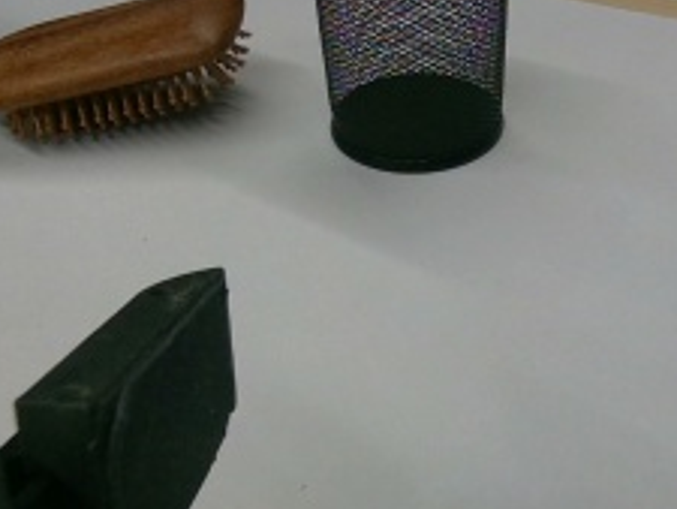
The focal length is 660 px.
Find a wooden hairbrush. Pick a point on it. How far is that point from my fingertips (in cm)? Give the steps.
Where the fingertips would meet: at (477, 302), depth ≈ 11.2 cm
Wooden hairbrush: at (118, 64), depth ≈ 28.9 cm
Forward = object depth - fingertip depth = 28.9 - 11.2 = 17.7 cm
Right of the fingertips ≈ -14.5 cm
Down from the fingertips ≈ -9.5 cm
Straight-line distance = √(forward² + right² + down²) = √(17.7² + (-14.5)² + (-9.5)²) = 24.8 cm
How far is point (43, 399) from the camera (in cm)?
6.2
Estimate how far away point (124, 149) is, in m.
0.312
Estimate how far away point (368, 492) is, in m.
0.179
